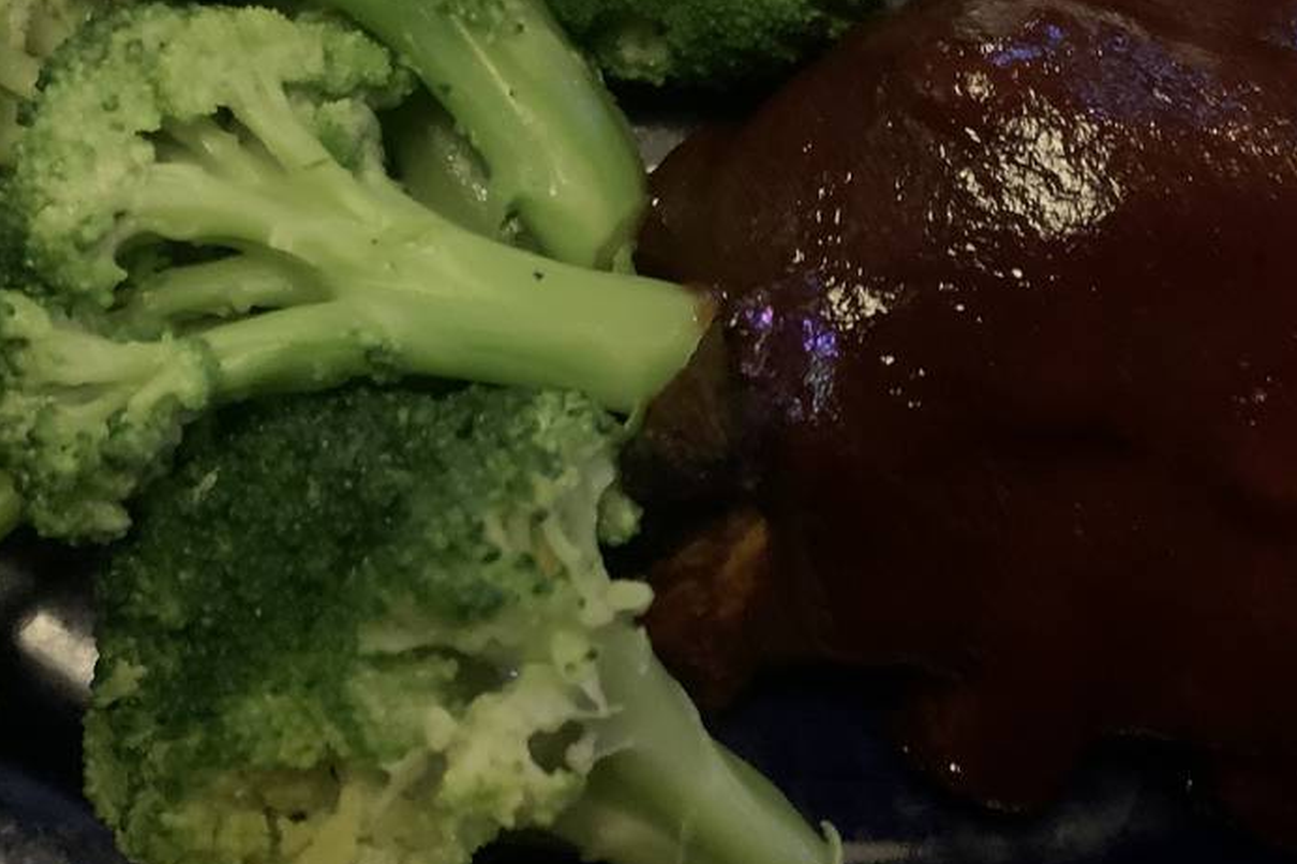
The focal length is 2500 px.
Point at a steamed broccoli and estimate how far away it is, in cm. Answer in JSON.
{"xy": [398, 700], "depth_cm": 24.1}
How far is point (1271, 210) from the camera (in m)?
0.242
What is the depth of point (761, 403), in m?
0.252
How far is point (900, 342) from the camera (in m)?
0.248
